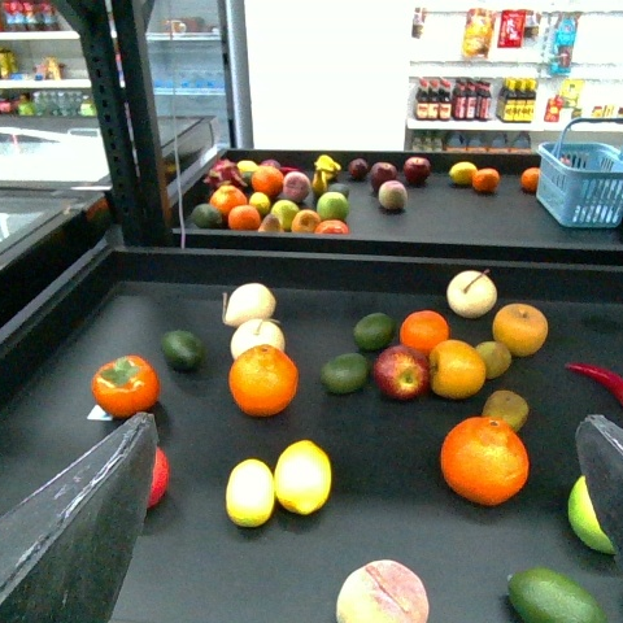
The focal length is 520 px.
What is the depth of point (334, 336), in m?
0.944
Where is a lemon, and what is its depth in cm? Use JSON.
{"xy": [304, 476], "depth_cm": 59.2}
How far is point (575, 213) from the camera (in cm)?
158.3
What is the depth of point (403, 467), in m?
0.671
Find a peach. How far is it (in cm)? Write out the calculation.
Pixel: (382, 596)
Opposite edges: (340, 591), (426, 591)
Apparent size = 426 - 340 = 86 px
Physical size ≈ 7.9 cm
Depth = focal length · physical size / apparent size = 520 · 7.9 / 86 = 47.8 cm
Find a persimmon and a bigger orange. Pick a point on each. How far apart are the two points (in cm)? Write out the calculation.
Persimmon: pixel (123, 384), depth ≈ 71.8 cm
Bigger orange: pixel (486, 460), depth ≈ 59.2 cm
Offset in the image plane ≈ 46.9 cm
Depth offset = 71.8 - 59.2 = 12.6 cm
Total distance = √(offset in the image plane² + depth offset²) = √(46.9² + 12.6²) = 48.6 cm
